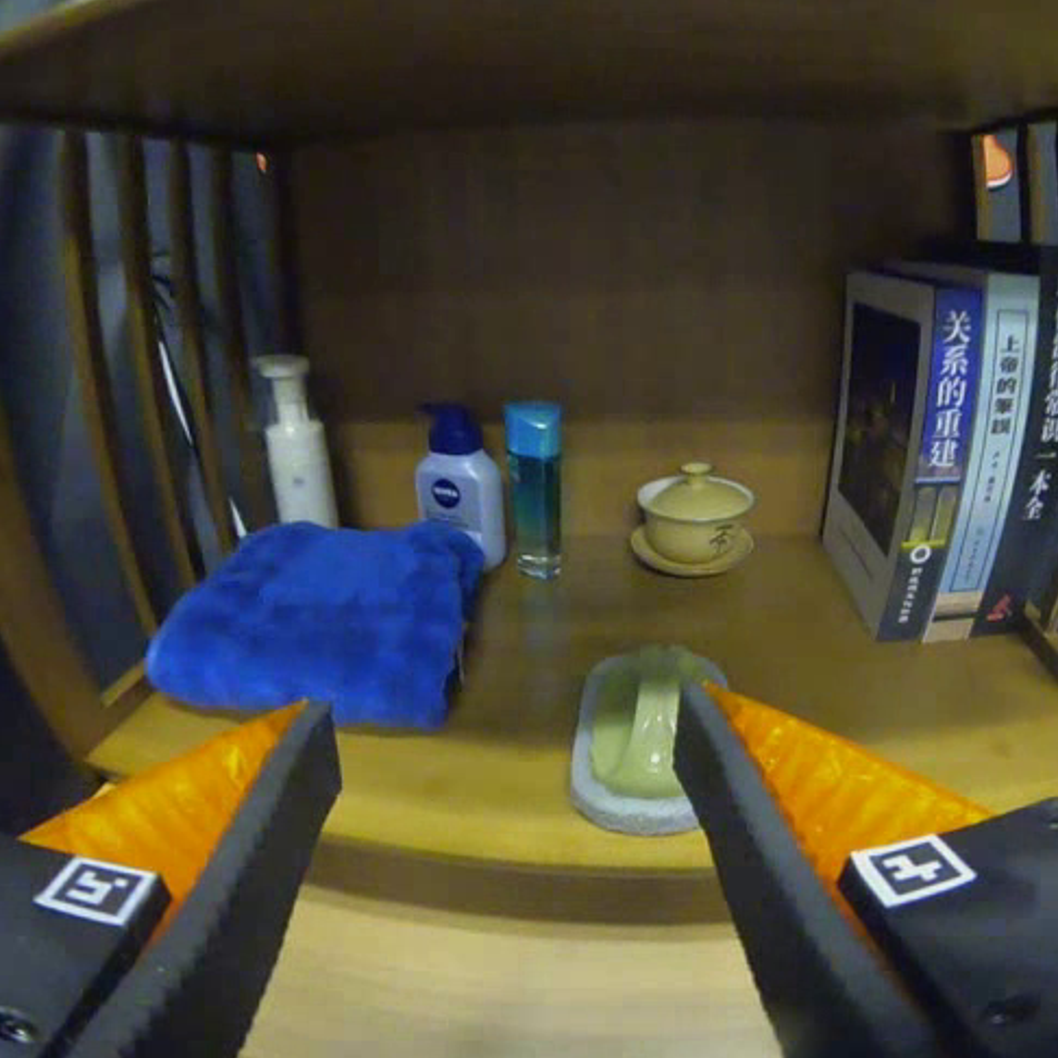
Q: Could a parallel gripper set to 3.3 centimetres close around the lidded teacup?
A: no
Q: Of the two, the folded blue towel and the worktop, which one is farther back?
A: Seen from the camera, of the folded blue towel and the worktop the further one is the folded blue towel.
